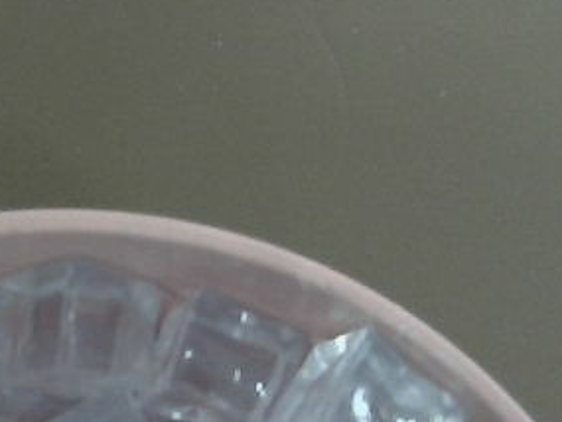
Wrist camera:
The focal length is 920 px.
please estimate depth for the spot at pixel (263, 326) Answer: Approximately 16.6 centimeters.
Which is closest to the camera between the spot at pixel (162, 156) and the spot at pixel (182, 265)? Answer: The spot at pixel (182, 265).
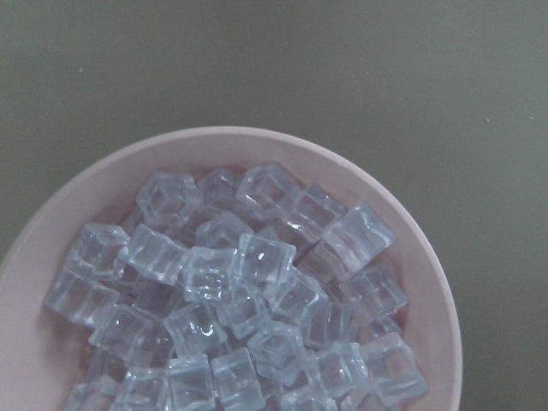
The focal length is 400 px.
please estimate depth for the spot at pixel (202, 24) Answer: Approximately 28.0 centimeters.
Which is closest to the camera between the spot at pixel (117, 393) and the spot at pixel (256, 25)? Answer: The spot at pixel (117, 393).
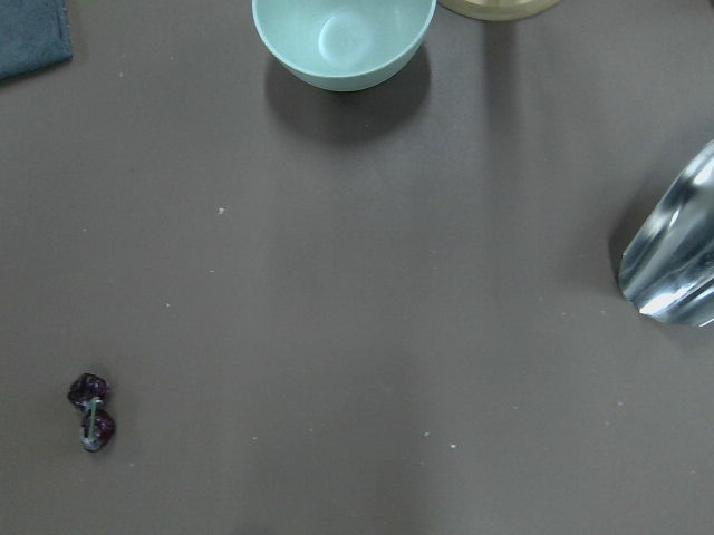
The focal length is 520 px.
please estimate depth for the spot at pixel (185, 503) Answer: Approximately 37.0 centimeters.
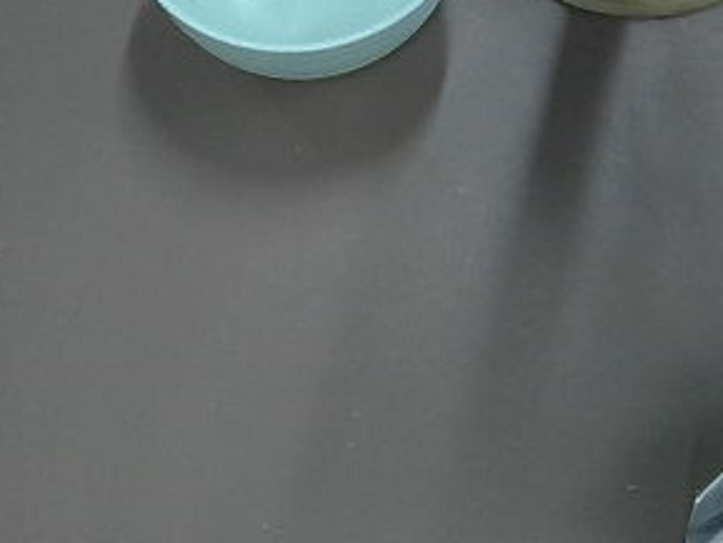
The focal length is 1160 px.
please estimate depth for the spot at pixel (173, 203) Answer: Approximately 47.9 centimeters.
